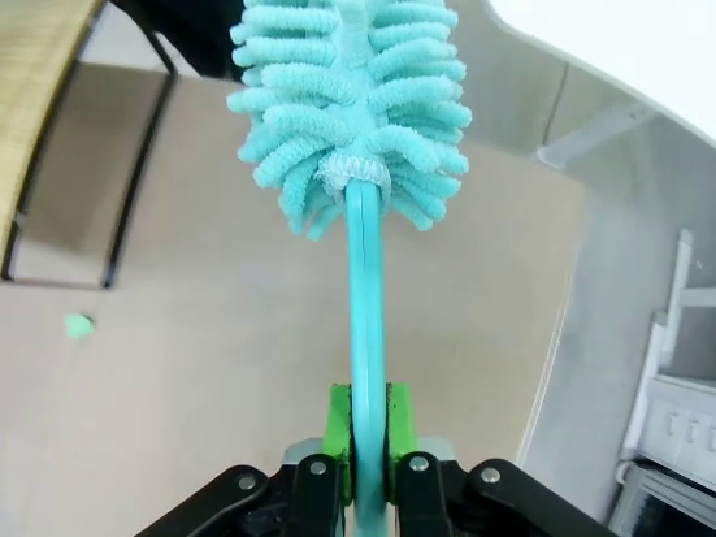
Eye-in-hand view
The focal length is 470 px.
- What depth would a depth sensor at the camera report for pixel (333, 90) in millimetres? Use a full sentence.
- Looking through the camera, pixel (333, 90) is about 120 mm away.
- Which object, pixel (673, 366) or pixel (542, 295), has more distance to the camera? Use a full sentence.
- Given pixel (673, 366) and pixel (542, 295), the farther one from the lens is pixel (673, 366).
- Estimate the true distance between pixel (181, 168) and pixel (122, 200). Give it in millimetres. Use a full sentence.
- Going straight from pixel (181, 168) to pixel (122, 200) covers 61 mm.
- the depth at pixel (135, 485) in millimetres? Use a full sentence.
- Pixel (135, 485) sits 364 mm from the camera.
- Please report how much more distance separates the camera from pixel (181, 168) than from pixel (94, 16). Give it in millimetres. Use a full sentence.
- Measured from the camera, pixel (181, 168) sits behind pixel (94, 16) by 152 mm.
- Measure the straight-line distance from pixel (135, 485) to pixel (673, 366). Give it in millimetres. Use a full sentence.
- The estimated distance from pixel (673, 366) to pixel (135, 485) is 1575 mm.
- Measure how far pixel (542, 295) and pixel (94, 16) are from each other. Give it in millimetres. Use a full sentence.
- The straight-line distance between pixel (542, 295) and pixel (94, 16) is 411 mm.
